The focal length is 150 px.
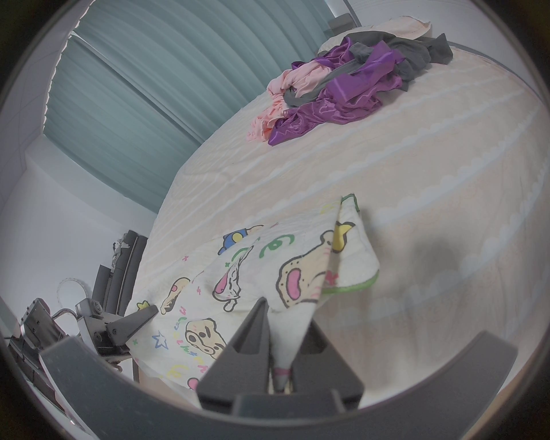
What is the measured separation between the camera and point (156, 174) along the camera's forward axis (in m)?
1.605

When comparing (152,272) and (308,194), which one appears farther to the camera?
(152,272)

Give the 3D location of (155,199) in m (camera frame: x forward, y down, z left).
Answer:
(1.923, -0.332, 1.854)

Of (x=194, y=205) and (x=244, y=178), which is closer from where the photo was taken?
(x=244, y=178)

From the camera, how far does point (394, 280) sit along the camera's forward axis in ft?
0.318

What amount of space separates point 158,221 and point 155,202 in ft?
5.637

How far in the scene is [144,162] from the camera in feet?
4.644

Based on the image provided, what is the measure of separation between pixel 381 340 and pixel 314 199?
16.2cm

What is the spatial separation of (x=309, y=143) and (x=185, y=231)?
0.394m

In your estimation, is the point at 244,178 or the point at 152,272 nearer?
the point at 244,178

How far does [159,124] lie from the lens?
3.683 feet

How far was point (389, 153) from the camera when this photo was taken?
0.479ft

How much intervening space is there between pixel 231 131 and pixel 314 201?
69.5 centimetres

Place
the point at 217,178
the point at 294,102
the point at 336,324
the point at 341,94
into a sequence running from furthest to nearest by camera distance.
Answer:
the point at 217,178 > the point at 294,102 > the point at 341,94 > the point at 336,324

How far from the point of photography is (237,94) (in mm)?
1076

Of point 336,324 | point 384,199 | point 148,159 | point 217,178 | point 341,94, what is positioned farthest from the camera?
point 148,159

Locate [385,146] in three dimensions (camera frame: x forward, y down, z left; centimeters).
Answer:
(15.3, -9.6, -14.3)

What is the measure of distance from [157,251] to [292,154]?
62.6 cm

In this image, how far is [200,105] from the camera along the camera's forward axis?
1.087m

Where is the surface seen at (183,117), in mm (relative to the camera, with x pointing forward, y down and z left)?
(1127, -1004, 890)

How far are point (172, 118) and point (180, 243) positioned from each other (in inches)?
57.99

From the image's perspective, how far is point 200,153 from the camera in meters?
0.908

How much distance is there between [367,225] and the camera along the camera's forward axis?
0.131 m
